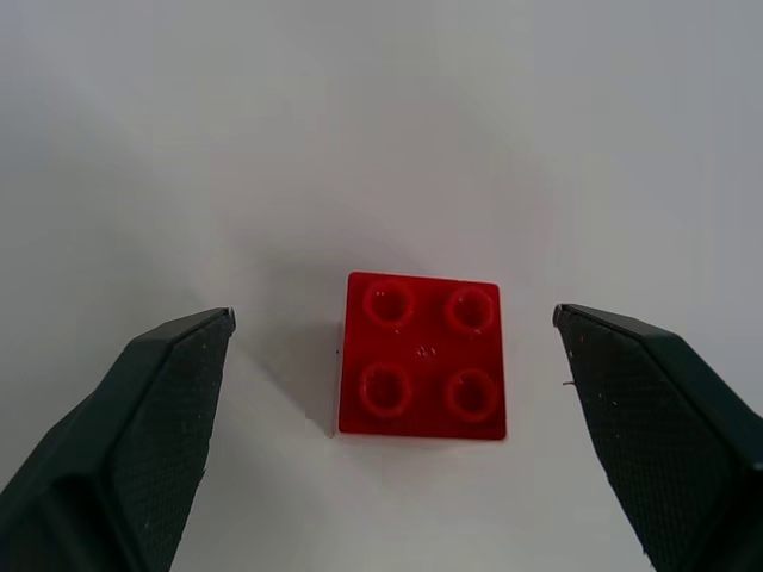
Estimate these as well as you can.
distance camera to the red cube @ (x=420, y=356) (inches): 3.8
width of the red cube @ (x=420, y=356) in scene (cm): 3.3
